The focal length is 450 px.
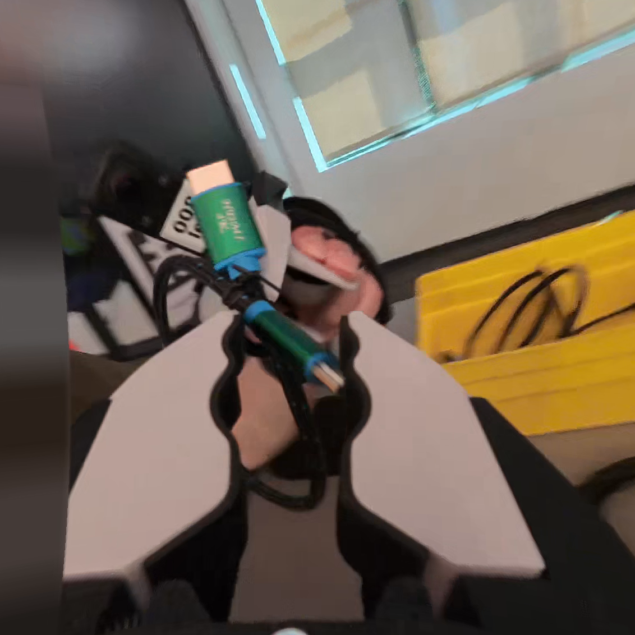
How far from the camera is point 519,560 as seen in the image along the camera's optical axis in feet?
0.21

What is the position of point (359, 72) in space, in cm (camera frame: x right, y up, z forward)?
(22.3, 136.5, 264.7)

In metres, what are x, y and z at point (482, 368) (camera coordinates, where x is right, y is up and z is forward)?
(0.137, -0.045, 0.384)

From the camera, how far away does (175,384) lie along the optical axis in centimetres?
9.6

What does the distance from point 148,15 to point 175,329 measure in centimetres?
94.8

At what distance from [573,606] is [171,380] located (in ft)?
0.26

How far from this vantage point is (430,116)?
2.70 metres

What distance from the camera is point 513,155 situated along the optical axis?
2.66 metres

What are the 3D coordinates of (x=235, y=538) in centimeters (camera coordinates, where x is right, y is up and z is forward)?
(-1.4, -3.8, 7.5)

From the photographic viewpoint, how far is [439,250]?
9.750ft

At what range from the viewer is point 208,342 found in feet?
0.36

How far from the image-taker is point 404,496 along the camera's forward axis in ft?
0.24

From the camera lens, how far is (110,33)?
135.2 cm

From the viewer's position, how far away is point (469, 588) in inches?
2.37
